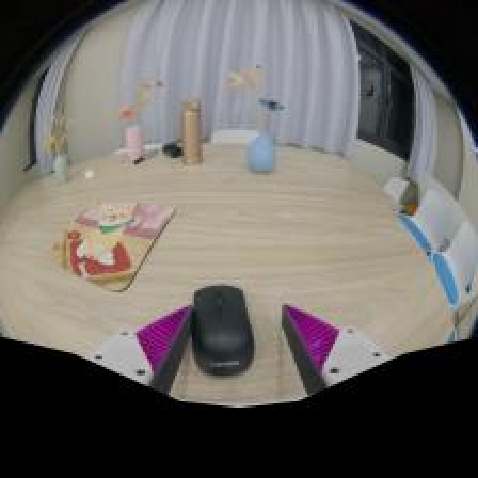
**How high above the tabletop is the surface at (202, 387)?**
The surface at (202, 387) is 0.0 cm above the tabletop.

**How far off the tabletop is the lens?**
The lens's height over the tabletop is 20.0 cm.

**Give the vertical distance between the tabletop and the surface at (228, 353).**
The surface at (228, 353) is 5.0 cm above the tabletop.

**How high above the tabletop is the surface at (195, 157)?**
Relative to the tabletop, the height of the surface at (195, 157) is 2.5 cm.

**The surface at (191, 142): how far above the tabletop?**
The surface at (191, 142) is 7.5 cm above the tabletop.

